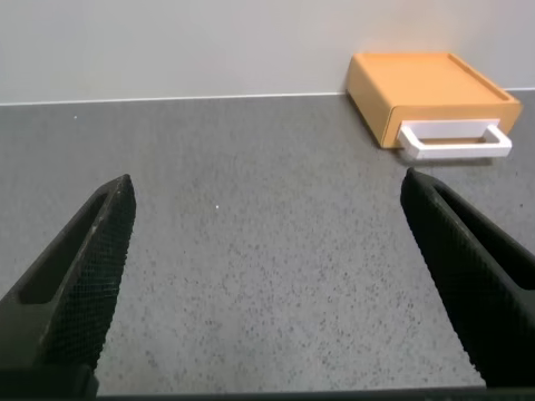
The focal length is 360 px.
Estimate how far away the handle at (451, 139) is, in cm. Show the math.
True span ≈ 15.3 cm
Edge pixels: (399, 139), (509, 139)
Span in the image = 509 − 399 = 110 px
Depth = focal length × true span / span in the image = 360 × 15.3 / 110 = 50.1 cm
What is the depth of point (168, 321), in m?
0.351
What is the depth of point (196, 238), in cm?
43.2
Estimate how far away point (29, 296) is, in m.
0.074
